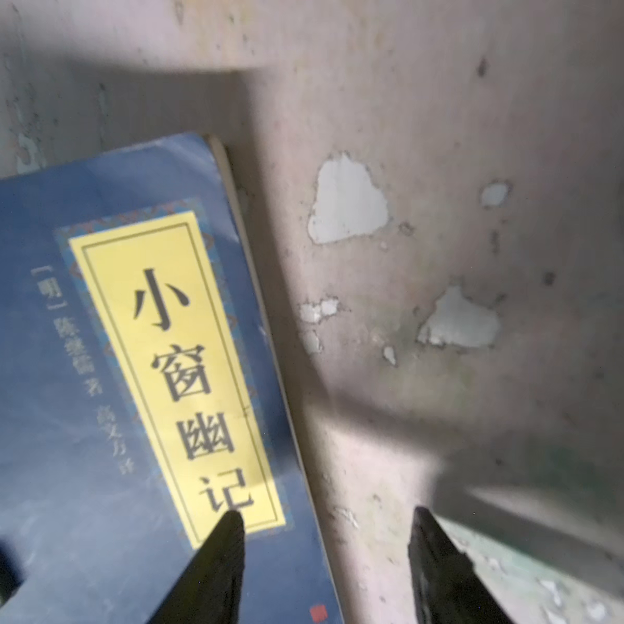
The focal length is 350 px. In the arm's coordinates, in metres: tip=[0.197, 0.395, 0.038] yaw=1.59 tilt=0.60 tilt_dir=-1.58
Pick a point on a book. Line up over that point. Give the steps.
Book: at (50, 410)
Going straight down, the gripper lands at: (356, 470)
Error right in the picture ≈ -0.067 m
Error up in the picture ≈ 0.026 m
Picture right, in the arm's axes = (cos(yaw), sin(yaw)) = (cos(1.59), sin(1.59)) = (-0.019, 1.000)
Picture up, in the arm's axes = (-sin(yaw), cos(yaw)) = (-1.000, -0.019)
Move = error right × picture right + error up × picture up = -0.067 × (-0.019, 1.000) + 0.026 × (-1.000, -0.019) = (-0.025, -0.067) m
Target = tip + move = (0.197, 0.395) + (-0.025, -0.067) = (0.172, 0.328) m
Distance to move = √((-0.025)² + (-0.067)²) = 0.072 m
Lined up to begin with (within 0.02 m)? 0.072 ≥ 0.02, so no
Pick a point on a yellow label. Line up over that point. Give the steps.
Yellow label: at (144, 263)
Going straight down, the gripper lands at: (356, 470)
Error right in the picture ≈ -0.043 m
Error up in the picture ≈ 0.063 m
Picture right, in the arm's axes = (cos(yaw), sin(yaw)) = (cos(1.59), sin(1.59)) = (-0.019, 1.000)
Picture up, in the arm's axes = (-sin(yaw), cos(yaw)) = (-1.000, -0.019)
Move = error right × picture right + error up × picture up = -0.043 × (-0.019, 1.000) + 0.063 × (-1.000, -0.019) = (-0.062, -0.044) m
Target = tip + move = (0.197, 0.395) + (-0.062, -0.044) = (0.135, 0.351) m
Distance to move = √((-0.062)² + (-0.044)²) = 0.076 m
Lined up to begin with (within 0.02 m)? 0.076 ≥ 0.02, so no
